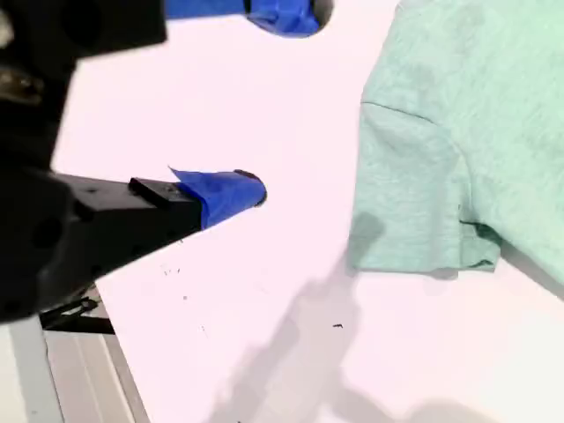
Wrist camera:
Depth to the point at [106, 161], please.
Approximately 375 millimeters.

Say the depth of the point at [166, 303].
About 268 millimeters from the camera.

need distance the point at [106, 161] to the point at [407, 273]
My estimate is 325 millimeters.

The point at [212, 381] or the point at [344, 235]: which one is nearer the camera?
The point at [344, 235] sits closer.

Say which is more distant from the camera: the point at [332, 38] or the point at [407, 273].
The point at [332, 38], by depth.

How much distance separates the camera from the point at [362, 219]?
184 millimeters.

